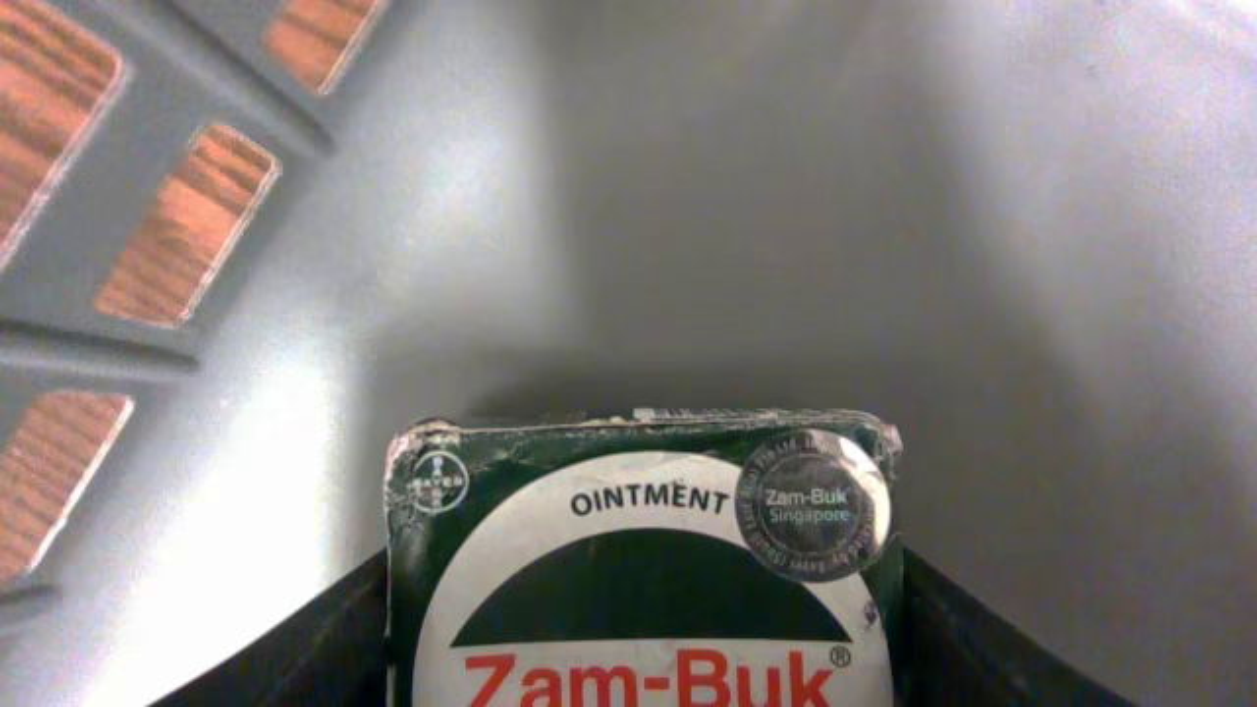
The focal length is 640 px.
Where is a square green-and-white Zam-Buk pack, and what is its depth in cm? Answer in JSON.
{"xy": [649, 556], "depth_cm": 7.3}
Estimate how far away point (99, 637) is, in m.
0.090
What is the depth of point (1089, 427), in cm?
10.2
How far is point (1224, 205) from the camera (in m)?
0.105
